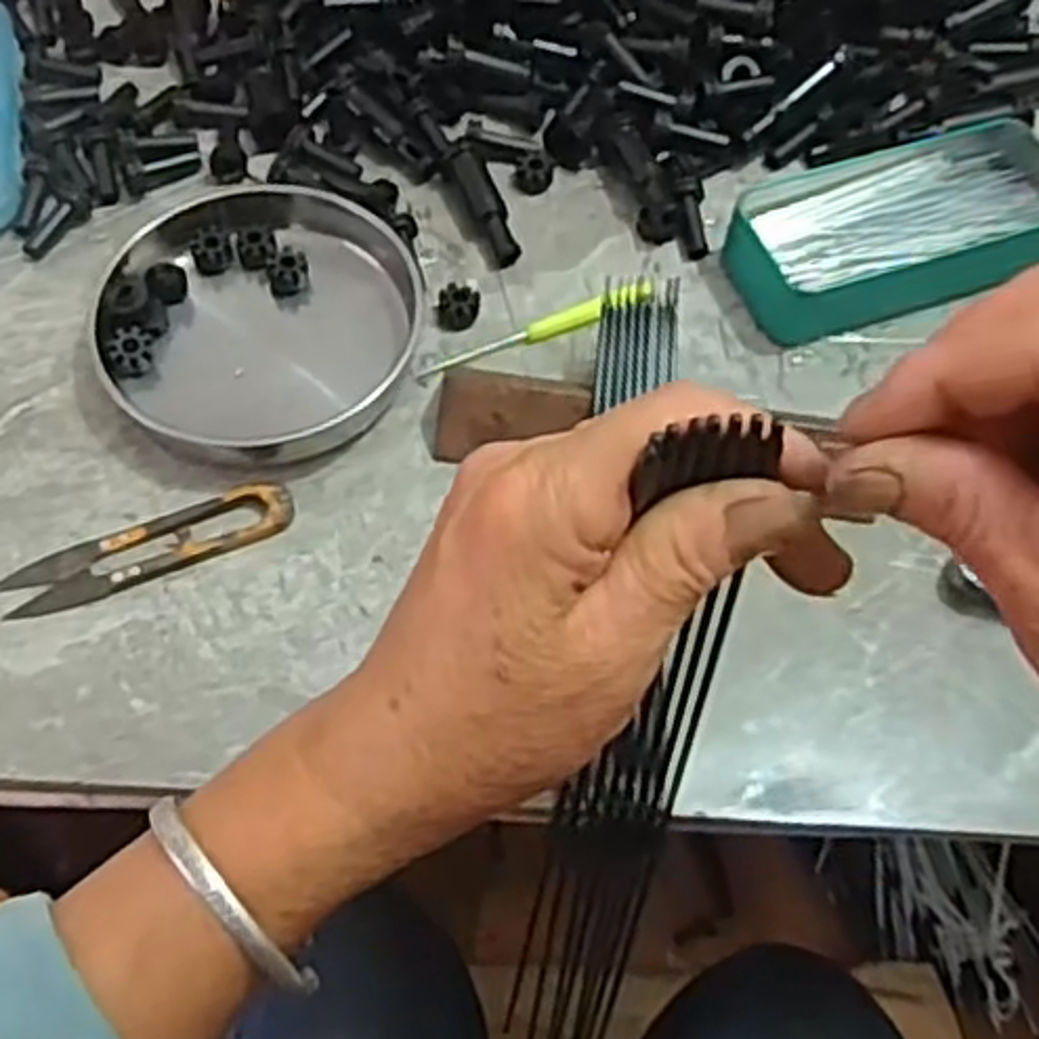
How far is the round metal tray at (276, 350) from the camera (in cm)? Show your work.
Edges: (87, 326), (422, 324)
Actual span ~ 14.6 cm
Span in the image = sqrt((422 - 87)**2 + (326 - 324)**2) = 335 px
Focal length ~ 1220 px
Depth = focal length * actual span / span in the image = 1220 * 14.6 / 335 = 53.2 cm
